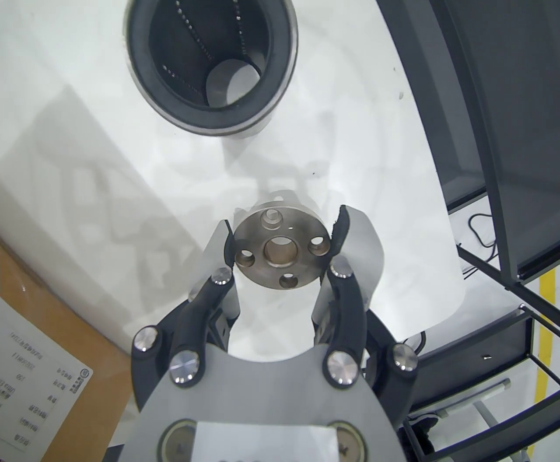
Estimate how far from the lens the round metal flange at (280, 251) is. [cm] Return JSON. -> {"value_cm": 12.0}
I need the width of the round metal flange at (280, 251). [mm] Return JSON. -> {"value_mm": 51}
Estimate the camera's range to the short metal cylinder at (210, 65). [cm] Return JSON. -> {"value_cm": 11.1}
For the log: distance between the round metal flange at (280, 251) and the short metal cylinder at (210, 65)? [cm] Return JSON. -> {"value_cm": 11.0}
